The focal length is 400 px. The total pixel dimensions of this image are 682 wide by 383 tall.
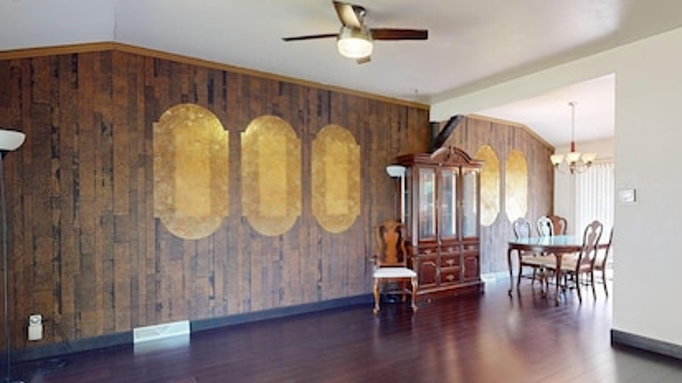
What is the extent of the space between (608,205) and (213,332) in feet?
21.6

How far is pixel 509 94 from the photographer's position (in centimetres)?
445

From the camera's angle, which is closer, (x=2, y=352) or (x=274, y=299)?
(x=2, y=352)

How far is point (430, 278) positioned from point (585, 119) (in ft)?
12.0

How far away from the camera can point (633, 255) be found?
3.16 meters

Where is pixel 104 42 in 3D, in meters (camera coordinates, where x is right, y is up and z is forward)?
(-2.02, 1.30, 3.95)

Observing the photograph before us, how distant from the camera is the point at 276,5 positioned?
298 centimetres

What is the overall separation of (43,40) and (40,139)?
2.62ft

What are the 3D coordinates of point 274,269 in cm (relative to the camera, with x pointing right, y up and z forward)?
(-70, -90, 465)

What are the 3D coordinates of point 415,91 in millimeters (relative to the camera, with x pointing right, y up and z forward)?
(995, 1279, 5157)

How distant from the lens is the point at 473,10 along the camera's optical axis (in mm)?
2888

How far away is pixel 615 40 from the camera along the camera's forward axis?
126 inches

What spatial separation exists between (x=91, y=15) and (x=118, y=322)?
8.46ft

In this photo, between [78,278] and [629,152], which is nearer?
[629,152]

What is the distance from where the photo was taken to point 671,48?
2.95 meters

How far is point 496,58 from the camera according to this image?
3822 mm

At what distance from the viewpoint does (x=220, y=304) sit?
4.37 metres

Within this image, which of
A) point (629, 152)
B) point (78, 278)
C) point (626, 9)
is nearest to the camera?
point (626, 9)

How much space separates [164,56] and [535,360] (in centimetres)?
431

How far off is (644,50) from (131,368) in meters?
4.93

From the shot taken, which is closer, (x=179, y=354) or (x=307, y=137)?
(x=179, y=354)

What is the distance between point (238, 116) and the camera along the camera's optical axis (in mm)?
4523

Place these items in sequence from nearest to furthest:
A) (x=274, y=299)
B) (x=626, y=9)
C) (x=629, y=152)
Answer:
(x=626, y=9)
(x=629, y=152)
(x=274, y=299)
